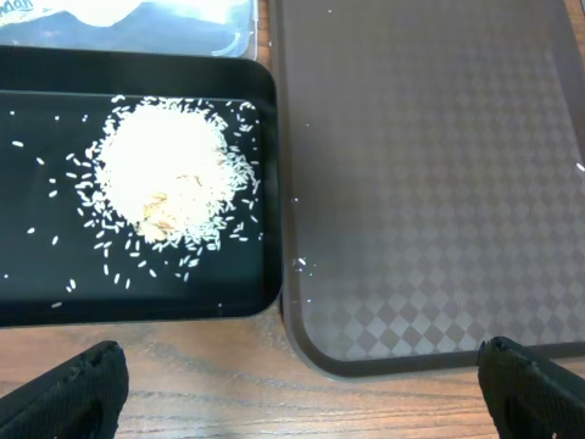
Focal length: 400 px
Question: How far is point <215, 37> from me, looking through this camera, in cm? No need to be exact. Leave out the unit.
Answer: 34

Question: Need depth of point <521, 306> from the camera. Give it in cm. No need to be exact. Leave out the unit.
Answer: 31

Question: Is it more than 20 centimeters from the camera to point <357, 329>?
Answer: Yes.

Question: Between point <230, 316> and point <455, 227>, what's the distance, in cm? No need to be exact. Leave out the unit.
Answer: 19

